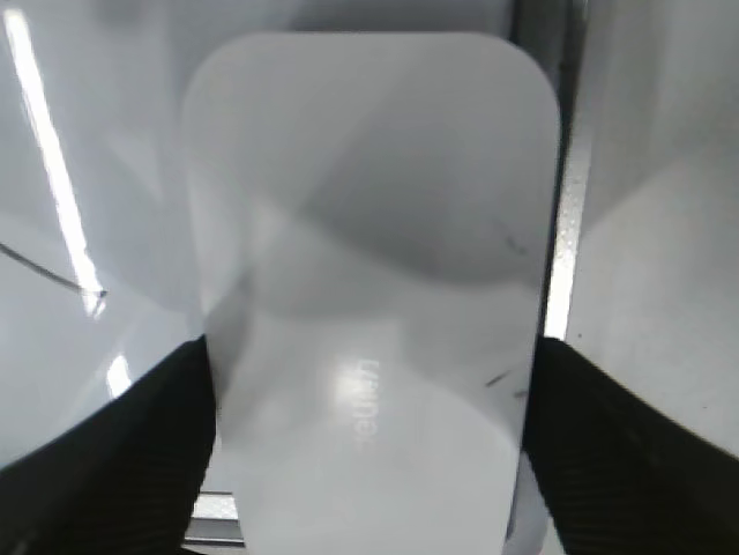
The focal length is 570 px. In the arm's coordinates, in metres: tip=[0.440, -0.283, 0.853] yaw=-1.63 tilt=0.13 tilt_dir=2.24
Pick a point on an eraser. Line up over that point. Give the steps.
Eraser: at (370, 301)
Spot straight below the gripper: (366, 375)
Offset right in the picture ≈ 0.001 m
Offset up in the picture ≈ 0.026 m
Picture right, in the arm's axes = (cos(yaw), sin(yaw)) = (cos(-1.63), sin(-1.63)) = (-0.059, -0.998)
Picture up, in the arm's axes = (-sin(yaw), cos(yaw)) = (0.998, -0.059)
Move = offset right × picture right + offset up × picture up = 0.001 × (-0.059, -0.998) + 0.026 × (0.998, -0.059) = (0.026, -0.003) m
New position = tip + move = (0.440, -0.283) + (0.026, -0.003) = (0.466, -0.286) m
Distance to move = √(0.026² + (-0.003)²) = 0.026 m
Lined up before moving (within 0.02 m)? 0.026 ≥ 0.02, so no
